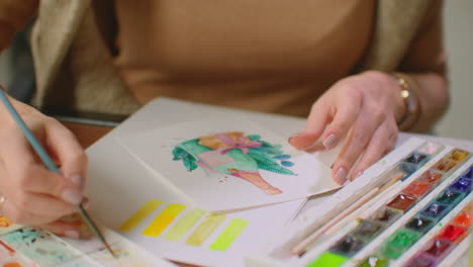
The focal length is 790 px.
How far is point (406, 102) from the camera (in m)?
0.841
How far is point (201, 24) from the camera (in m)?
0.874
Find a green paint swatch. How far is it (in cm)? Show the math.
Location: (228, 235)
Edge pixels: (214, 249), (244, 219)
Size in pixels = √((244 − 214)² + (249 − 219)²) = 42 px
True size ≈ 3.2 cm
Depth = focal length × true size / size in pixels = 790 × 3.2 / 42 = 60.2 cm
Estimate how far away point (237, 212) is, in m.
0.636
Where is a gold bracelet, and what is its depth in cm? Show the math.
Location: (408, 102)
Edge pixels: (404, 75), (411, 127)
Size in pixels = √((411 − 404)² + (127 − 75)²) = 52 px
True size ≈ 5.7 cm
Depth = focal length × true size / size in pixels = 790 × 5.7 / 52 = 86.6 cm
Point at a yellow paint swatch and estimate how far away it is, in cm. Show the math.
Location: (139, 215)
Edge pixels: (121, 231), (160, 200)
Size in pixels = √((160 − 121)² + (231 − 200)²) = 50 px
True size ≈ 3.9 cm
Depth = focal length × true size / size in pixels = 790 × 3.9 / 50 = 61.6 cm
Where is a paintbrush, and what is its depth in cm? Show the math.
Location: (345, 215)
Edge pixels: (292, 254), (403, 173)
Size in pixels = √((403 − 292)² + (254 − 173)²) = 137 px
True size ≈ 10.2 cm
Depth = focal length × true size / size in pixels = 790 × 10.2 / 137 = 58.8 cm
